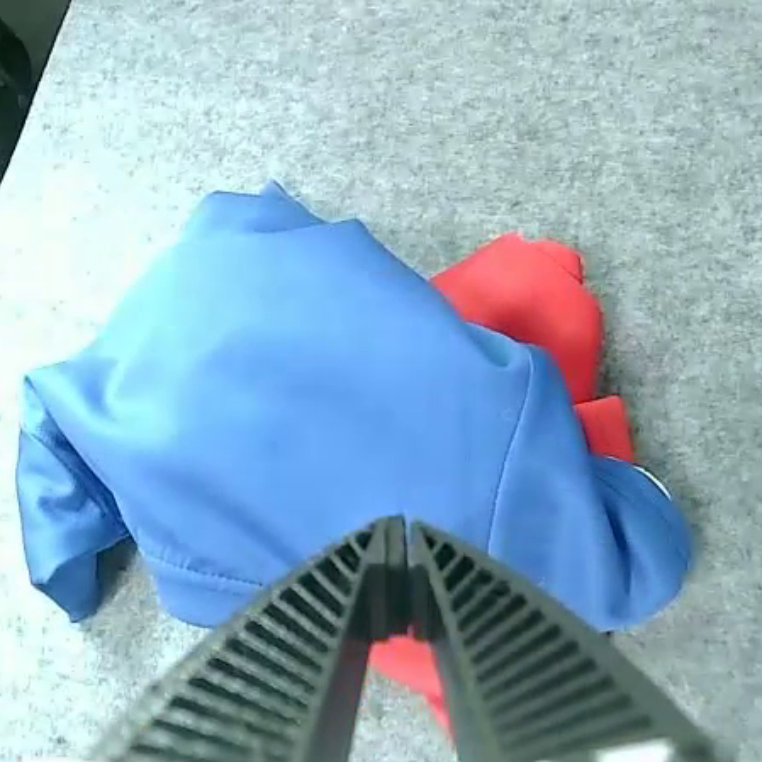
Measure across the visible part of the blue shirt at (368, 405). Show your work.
Physical size ≈ 25.8 cm
Edge pixels: (21, 403), (624, 408)
Size in the image = √((624 − 21)² + (408 − 403)²) = 603 px
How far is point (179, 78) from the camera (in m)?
0.444
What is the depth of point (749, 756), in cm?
27.6
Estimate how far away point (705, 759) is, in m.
0.077
